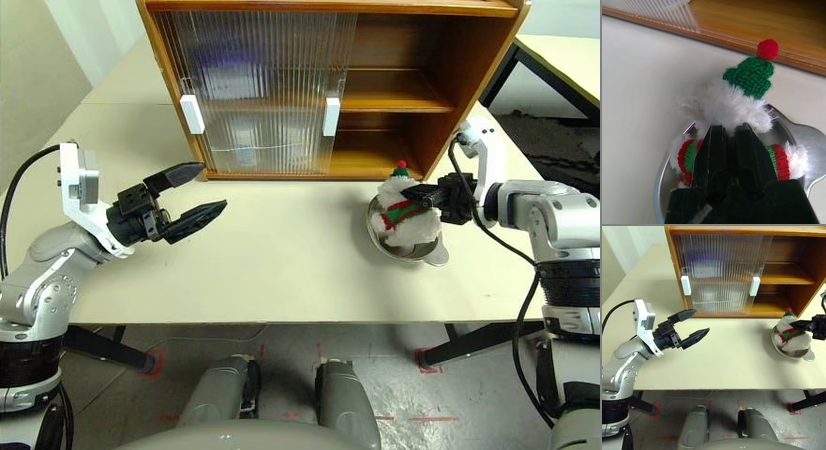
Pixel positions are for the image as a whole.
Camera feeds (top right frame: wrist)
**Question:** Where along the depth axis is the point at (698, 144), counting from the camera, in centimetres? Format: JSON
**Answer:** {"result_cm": 10.6}

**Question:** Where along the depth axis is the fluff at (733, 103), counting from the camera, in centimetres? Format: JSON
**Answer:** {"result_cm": 10.8}

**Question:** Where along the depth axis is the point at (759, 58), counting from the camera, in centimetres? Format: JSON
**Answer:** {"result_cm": 12.9}

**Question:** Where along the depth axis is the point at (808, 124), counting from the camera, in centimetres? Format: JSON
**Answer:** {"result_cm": 17.0}

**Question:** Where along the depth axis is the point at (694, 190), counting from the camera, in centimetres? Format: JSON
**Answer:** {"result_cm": 6.2}

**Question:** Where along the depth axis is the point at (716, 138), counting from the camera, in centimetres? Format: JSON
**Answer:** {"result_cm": 8.9}

